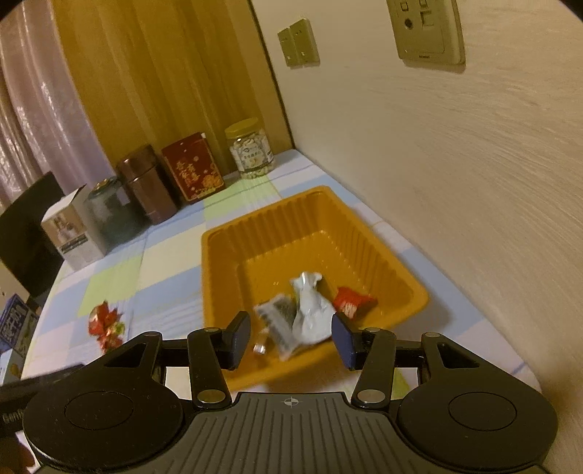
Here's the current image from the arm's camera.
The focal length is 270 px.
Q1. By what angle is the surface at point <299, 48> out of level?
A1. 88 deg

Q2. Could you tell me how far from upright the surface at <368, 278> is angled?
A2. 15 deg

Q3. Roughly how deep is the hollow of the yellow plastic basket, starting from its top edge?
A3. 0.065 m

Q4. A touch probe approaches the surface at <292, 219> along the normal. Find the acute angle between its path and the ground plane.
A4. 15 deg

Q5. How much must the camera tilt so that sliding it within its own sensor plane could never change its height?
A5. 53 deg

